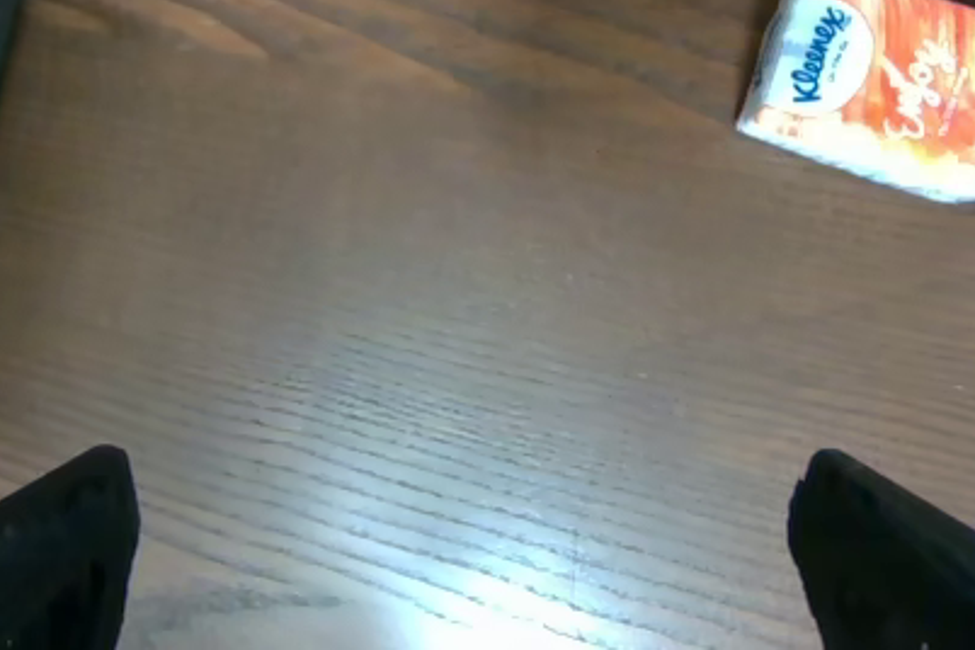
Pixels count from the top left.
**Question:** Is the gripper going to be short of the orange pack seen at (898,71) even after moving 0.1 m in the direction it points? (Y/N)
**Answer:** Y.

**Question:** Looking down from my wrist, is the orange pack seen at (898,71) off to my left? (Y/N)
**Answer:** N.

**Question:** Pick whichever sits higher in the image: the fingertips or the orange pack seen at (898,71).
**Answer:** The orange pack seen at (898,71).

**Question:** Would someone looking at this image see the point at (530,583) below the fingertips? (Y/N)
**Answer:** Y.

